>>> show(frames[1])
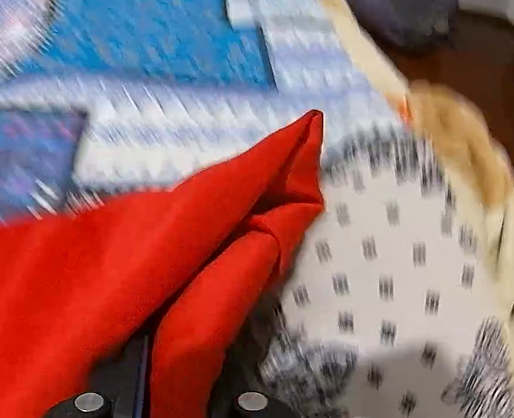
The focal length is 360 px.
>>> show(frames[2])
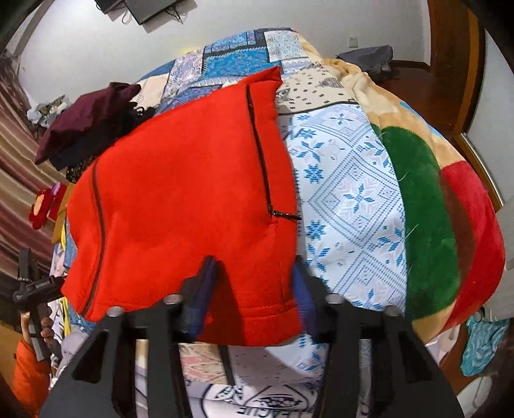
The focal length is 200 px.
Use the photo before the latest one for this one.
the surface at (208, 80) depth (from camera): 28.1 cm
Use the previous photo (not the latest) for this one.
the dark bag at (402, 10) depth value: 100.4 cm
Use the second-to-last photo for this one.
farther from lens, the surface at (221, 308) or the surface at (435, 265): the surface at (435, 265)
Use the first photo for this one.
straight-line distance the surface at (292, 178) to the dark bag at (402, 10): 118.0 cm
